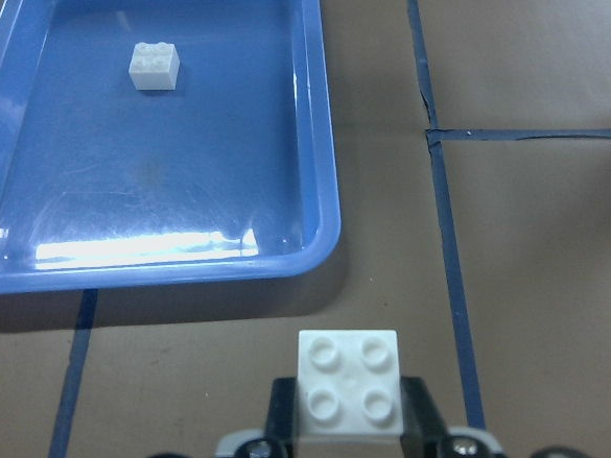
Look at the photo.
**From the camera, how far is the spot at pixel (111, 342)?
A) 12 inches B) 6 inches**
A

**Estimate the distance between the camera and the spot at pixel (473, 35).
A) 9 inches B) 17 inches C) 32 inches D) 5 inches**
B

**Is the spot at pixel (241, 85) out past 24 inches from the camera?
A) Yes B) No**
B

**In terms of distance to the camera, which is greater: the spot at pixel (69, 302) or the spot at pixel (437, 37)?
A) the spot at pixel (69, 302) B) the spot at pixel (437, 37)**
B

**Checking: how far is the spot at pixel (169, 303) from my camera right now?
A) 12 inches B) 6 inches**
A

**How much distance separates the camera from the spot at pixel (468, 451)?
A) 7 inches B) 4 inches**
B

